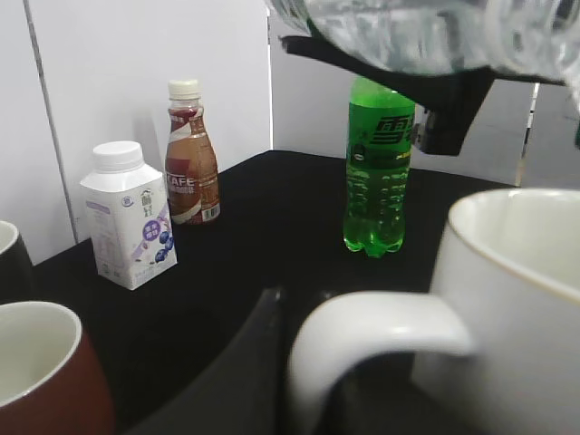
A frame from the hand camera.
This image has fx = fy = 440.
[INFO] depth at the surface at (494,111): 0.67 meters.
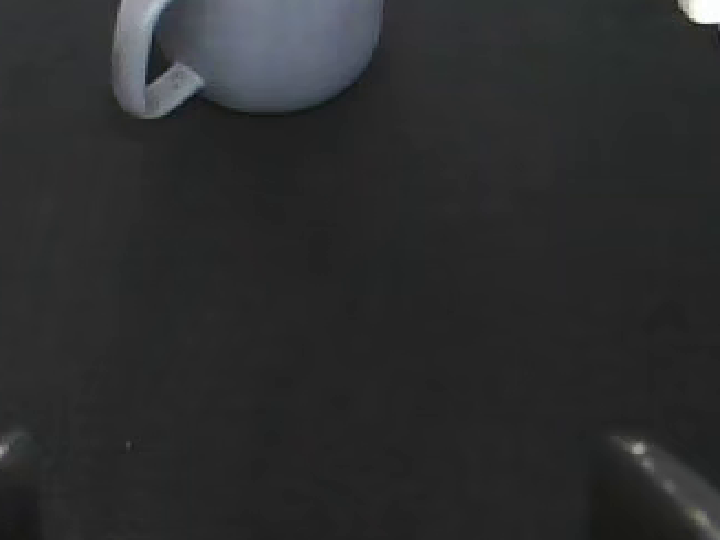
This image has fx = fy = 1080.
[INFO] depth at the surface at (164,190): 0.36 meters.
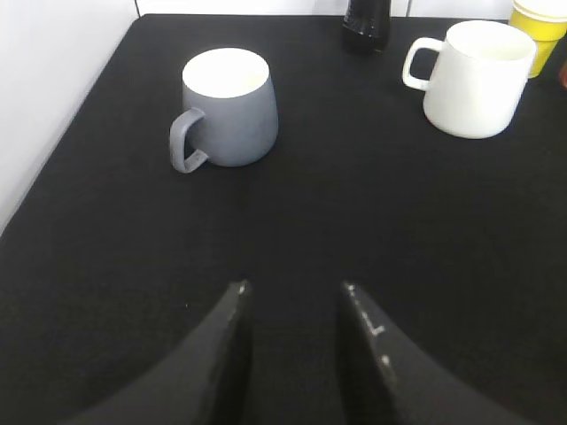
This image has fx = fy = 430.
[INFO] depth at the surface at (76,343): 0.28 meters.
